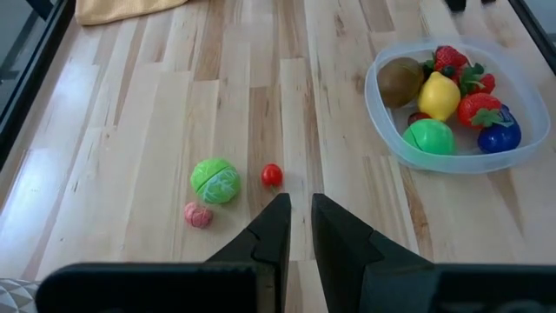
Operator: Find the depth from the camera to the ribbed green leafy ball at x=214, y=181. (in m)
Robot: 0.279m
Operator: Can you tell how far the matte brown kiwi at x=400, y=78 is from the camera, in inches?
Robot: 12.4in
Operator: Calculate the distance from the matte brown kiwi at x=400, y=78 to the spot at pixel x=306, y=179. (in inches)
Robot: 6.1in
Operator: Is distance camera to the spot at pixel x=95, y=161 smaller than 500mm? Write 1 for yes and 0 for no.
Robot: 1
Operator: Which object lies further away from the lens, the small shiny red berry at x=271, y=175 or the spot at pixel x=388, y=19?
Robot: the spot at pixel x=388, y=19
